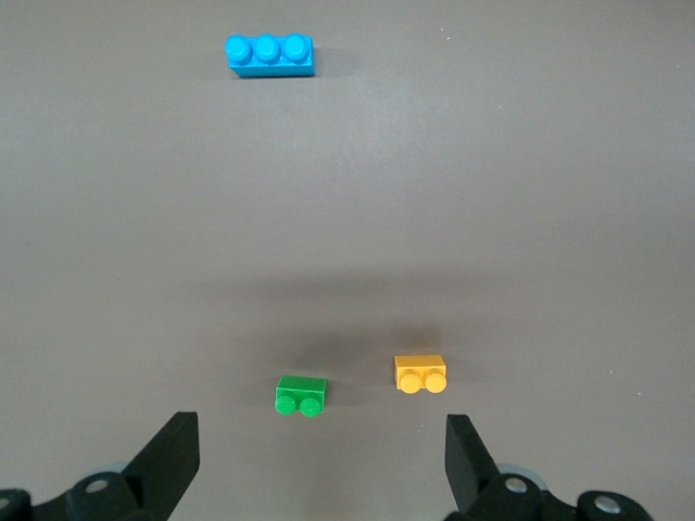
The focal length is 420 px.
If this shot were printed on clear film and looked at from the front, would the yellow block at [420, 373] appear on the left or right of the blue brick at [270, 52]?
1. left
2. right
2. right
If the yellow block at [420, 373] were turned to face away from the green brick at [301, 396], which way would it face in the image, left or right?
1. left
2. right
2. right
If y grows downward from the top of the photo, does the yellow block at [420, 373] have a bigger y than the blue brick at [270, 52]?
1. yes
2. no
1. yes
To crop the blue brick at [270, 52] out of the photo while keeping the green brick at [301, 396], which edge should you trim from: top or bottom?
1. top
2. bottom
1. top
